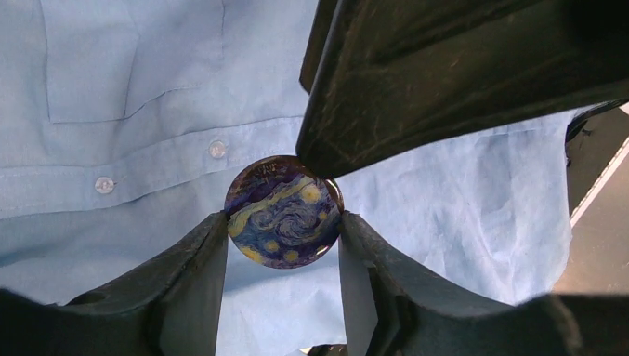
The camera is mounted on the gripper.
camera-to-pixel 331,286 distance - 0.282 m
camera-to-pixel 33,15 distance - 0.255 m
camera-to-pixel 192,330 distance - 0.089 m
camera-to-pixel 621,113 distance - 0.361 m
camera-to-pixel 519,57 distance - 0.082 m
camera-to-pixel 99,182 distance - 0.252 m
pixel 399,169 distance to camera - 0.320 m
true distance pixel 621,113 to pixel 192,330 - 0.412 m
